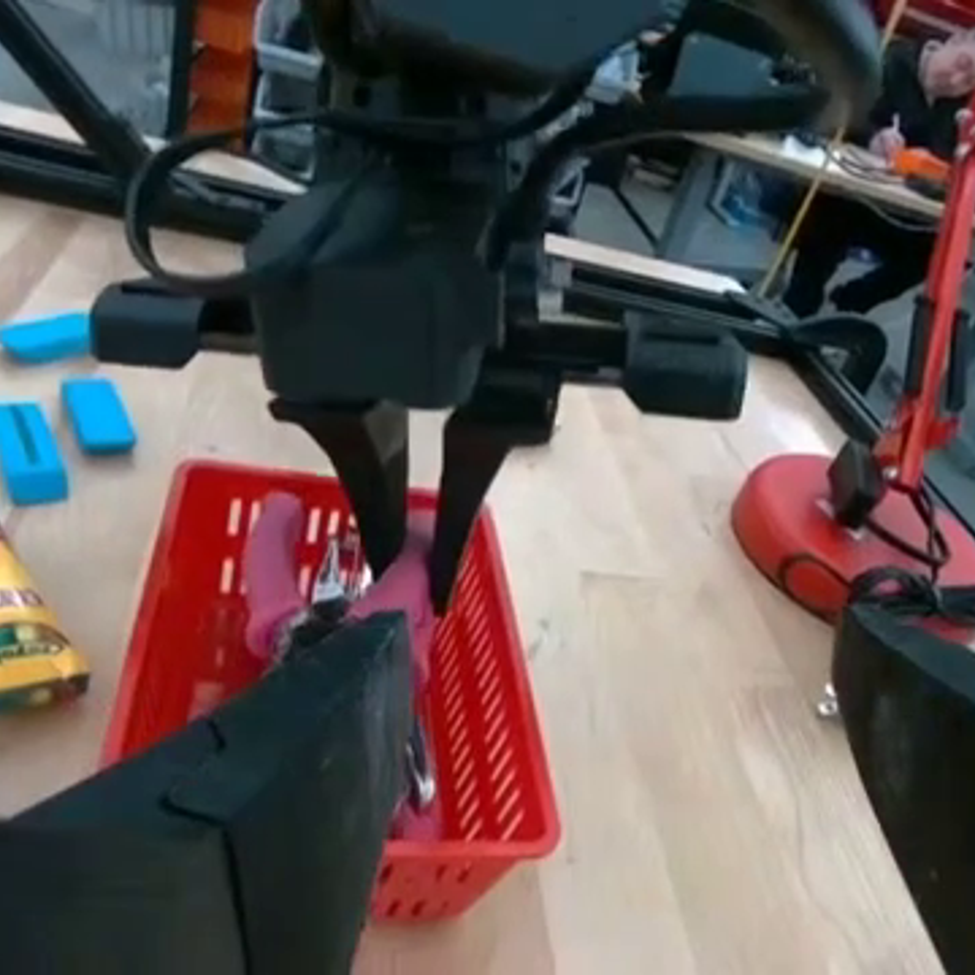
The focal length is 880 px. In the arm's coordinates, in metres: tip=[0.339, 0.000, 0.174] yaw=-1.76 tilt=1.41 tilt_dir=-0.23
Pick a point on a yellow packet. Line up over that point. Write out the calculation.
Yellow packet: at (12, 662)
Going straight down, the gripper lands: below the image
Offset right in the image: about -0.137 m
Offset up in the image: about 0.115 m
Image right, in the arm's axes = (cos(yaw), sin(yaw)) = (cos(-1.76), sin(-1.76)) = (-0.188, -0.982)
Image up, in the arm's axes = (-sin(yaw), cos(yaw)) = (0.982, -0.188)
Move = offset right * image right + offset up * image up = -0.137 * (-0.188, -0.982) + 0.115 * (0.982, -0.188) = (0.139, 0.113) m
Goal = tip + move = (0.339, 0.000) + (0.139, 0.113) = (0.478, 0.113) m
Distance to move = sqrt(0.139^2 + 0.113^2) = 0.179 m
Lined up before the move (within 0.02 m)? 0.179 >= 0.02, so no
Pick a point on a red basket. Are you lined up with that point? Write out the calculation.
Red basket: at (188, 664)
Going straight down, the gripper lands: below the image
Offset right in the image: about -0.092 m
Offset up in the image: about 0.140 m
Image right, in the arm's axes = (cos(yaw), sin(yaw)) = (cos(-1.76), sin(-1.76)) = (-0.188, -0.982)
Image up, in the arm's axes = (-sin(yaw), cos(yaw)) = (0.982, -0.188)
Move = offset right * image right + offset up * image up = -0.092 * (-0.188, -0.982) + 0.140 * (0.982, -0.188) = (0.155, 0.064) m
Goal = tip + move = (0.339, 0.000) + (0.155, 0.064) = (0.494, 0.064) m
Distance to move = sqrt(0.155^2 + 0.064^2) = 0.168 m
Lined up (within 0.02 m)? 0.168 >= 0.02, so no
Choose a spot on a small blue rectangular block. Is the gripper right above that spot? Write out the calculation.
Small blue rectangular block: at (41, 339)
Going straight down, the gripper lands: below the image
Offset right in the image: about -0.222 m
Offset up in the image: about 0.315 m
Image right, in the arm's axes = (cos(yaw), sin(yaw)) = (cos(-1.76), sin(-1.76)) = (-0.188, -0.982)
Image up, in the arm's axes = (-sin(yaw), cos(yaw)) = (0.982, -0.188)
Move = offset right * image right + offset up * image up = -0.222 * (-0.188, -0.982) + 0.315 * (0.982, -0.188) = (0.351, 0.159) m
Goal = tip + move = (0.339, 0.000) + (0.351, 0.159) = (0.690, 0.159) m
Distance to move = sqrt(0.351^2 + 0.159^2) = 0.385 m
Lined up (within 0.02 m)? 0.385 >= 0.02, so no
